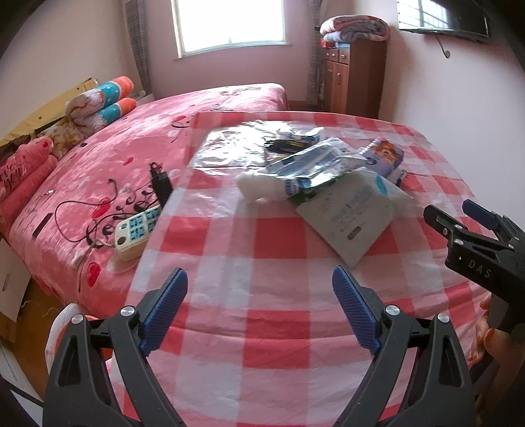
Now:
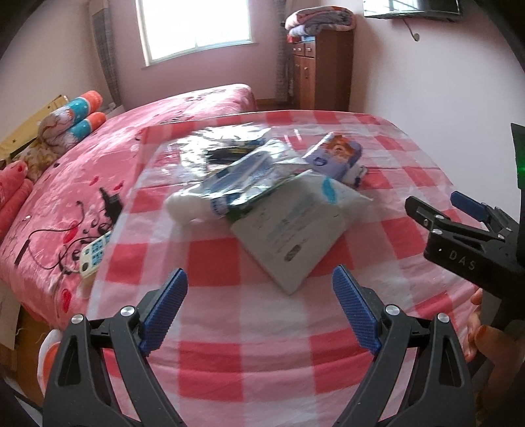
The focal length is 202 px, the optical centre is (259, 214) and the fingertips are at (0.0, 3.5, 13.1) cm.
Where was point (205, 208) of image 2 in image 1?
[278, 187]
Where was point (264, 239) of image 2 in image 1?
[329, 220]
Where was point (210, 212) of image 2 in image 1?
[282, 191]
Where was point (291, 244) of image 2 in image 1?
[353, 226]
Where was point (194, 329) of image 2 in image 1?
[264, 298]
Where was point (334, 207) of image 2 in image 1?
[386, 199]
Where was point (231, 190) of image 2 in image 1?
[299, 175]
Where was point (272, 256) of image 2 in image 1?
[336, 235]
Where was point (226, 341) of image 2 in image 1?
[296, 308]
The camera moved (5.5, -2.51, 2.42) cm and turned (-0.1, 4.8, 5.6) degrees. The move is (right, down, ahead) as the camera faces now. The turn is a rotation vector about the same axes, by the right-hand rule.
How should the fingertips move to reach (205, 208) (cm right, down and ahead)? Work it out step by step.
Same point in image 1: (278, 187)
Lens distortion: small
With the camera's turn undone = (278, 187) rotated by (0.1, -4.8, -5.6) degrees = (258, 186)
Parallax in x = 258 - 205 = 53 px
Pixels from centre = 258 - 259 = -1 px
Depth = (focal length · move right - pixels from centre · move ahead) / parallax = (202 · 5.5 - (-1) · 2.42) / 53 = (1111 - (-2.42)) / 53 = 1113.42 / 53 = 21.0 cm
Right of the camera = (x - centre x) · depth / focal length = (205 - 259) · 21.0 / 202 = -5.6 cm
Down from the camera = (y - centre y) · depth / focal length = (208 - 214) · 21.0 / 202 = -0.6 cm
Offset = (right, down, depth) - fingertips = (-5.6, -0.6, 21.0) - (0.0, 3.5, 13.1) = (-5.6, -4.1, 7.9) cm
Is that point where the fingertips would close? no
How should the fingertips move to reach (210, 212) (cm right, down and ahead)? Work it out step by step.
Same point in image 1: (282, 191)
Lens distortion: small
With the camera's turn undone = (282, 191) rotated by (0.1, -4.8, -5.6) degrees = (263, 189)
Parallax in x = 263 - 210 = 53 px
Pixels from centre = 263 - 259 = 4 px
Depth = (focal length · move right - pixels from centre · move ahead) / parallax = (202 · 5.5 - 4 · 2.42) / 53 = (1111 - 9.68) / 53 = 1101.32 / 53 = 20.8 cm
Right of the camera ≈ -5.2 cm
Down from the camera ≈ -0.3 cm
Offset = (right, down, depth) - fingertips = (-5.2, -0.3, 20.8) - (0.0, 3.5, 13.1) = (-5.2, -3.8, 7.7) cm
Is that point where the fingertips would close? no
